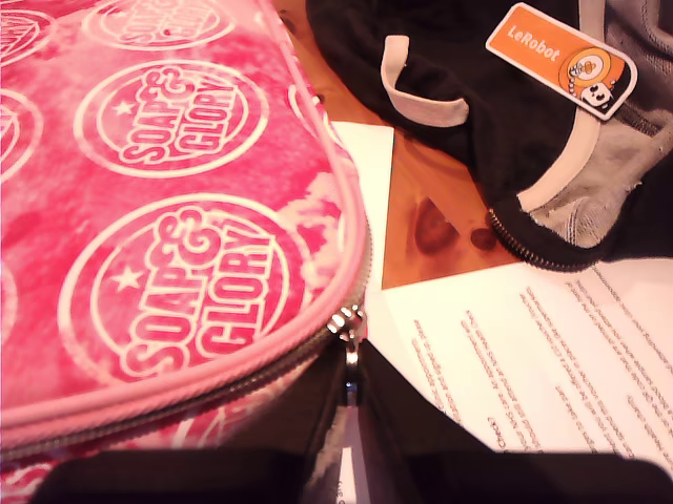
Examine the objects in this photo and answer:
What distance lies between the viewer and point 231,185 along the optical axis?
12.8cm

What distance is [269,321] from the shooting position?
0.11m

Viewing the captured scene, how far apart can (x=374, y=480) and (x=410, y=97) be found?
22.8 cm

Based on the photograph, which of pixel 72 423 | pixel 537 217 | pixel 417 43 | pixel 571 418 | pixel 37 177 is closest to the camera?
pixel 72 423

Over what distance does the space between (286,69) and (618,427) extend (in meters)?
0.18

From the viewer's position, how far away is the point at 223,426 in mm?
111

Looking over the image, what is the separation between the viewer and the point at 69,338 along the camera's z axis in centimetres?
9.9

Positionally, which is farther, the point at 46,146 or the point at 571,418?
the point at 571,418

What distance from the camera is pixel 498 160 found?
0.868ft

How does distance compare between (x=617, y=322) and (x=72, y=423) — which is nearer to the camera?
(x=72, y=423)

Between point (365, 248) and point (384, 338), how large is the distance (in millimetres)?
92

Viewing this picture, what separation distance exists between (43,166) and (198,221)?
0.152 feet

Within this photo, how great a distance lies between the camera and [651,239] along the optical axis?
0.23 meters

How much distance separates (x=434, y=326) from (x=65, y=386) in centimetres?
15.4

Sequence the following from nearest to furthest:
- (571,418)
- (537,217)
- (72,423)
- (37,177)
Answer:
(72,423) < (37,177) < (571,418) < (537,217)

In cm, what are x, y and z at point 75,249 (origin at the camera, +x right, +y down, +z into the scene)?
(-6.3, -0.1, 11.2)

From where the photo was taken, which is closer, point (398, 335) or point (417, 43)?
point (398, 335)

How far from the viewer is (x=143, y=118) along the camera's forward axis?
0.14 m

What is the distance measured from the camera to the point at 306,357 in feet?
0.39

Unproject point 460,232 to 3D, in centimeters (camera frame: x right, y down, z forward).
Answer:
(6.2, -1.2, 25.2)

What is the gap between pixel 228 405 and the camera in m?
0.11

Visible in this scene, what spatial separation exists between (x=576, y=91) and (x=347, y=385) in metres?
0.27

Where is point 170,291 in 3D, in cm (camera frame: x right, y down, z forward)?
(-3.9, 0.8, 10.8)
